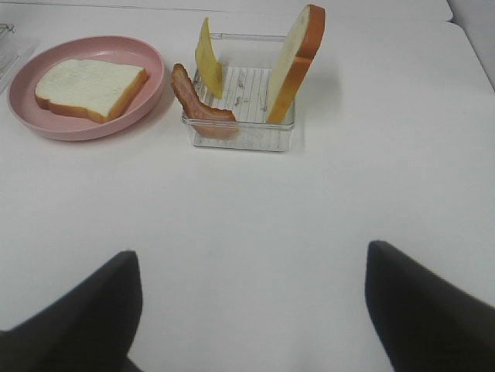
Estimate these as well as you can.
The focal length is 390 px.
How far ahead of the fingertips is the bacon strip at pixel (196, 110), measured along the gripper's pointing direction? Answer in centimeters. 35cm
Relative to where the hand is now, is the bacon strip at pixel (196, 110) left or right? Left
